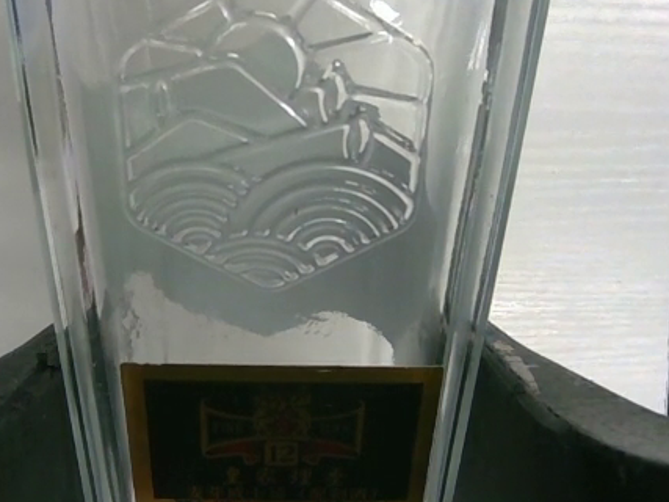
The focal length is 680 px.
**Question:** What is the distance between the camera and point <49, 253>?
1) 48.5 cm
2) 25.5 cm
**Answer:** 2

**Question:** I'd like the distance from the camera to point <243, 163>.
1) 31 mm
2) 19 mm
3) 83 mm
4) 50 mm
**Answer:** 3

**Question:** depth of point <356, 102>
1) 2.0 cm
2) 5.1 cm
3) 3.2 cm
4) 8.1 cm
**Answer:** 4

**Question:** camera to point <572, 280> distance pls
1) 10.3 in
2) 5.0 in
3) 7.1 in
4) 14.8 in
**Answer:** 1

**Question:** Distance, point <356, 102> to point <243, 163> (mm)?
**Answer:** 16 mm

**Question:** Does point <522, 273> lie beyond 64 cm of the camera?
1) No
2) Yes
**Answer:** 1

